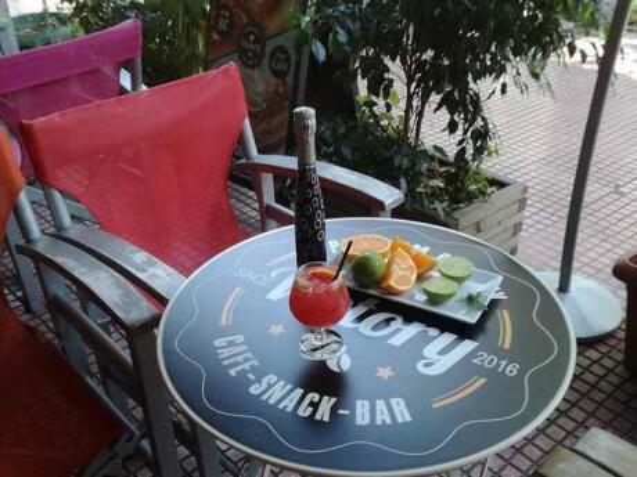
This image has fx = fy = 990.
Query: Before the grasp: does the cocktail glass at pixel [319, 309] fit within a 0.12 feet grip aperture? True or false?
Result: False.
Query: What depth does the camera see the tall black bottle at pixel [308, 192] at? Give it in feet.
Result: 5.3
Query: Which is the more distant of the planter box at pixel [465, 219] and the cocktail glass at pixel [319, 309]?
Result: planter box
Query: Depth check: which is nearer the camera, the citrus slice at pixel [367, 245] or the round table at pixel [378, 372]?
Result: round table
